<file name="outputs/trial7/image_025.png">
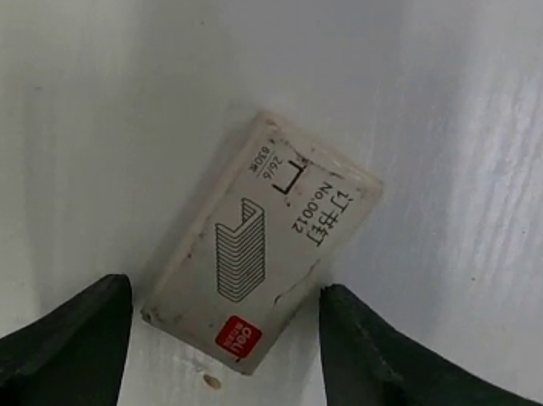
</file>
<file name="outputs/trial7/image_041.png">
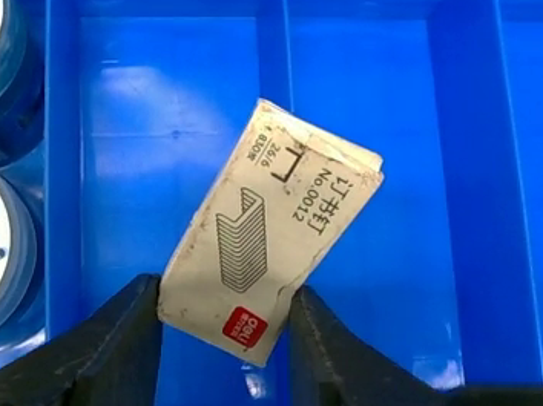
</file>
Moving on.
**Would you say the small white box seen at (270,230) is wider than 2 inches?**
nope

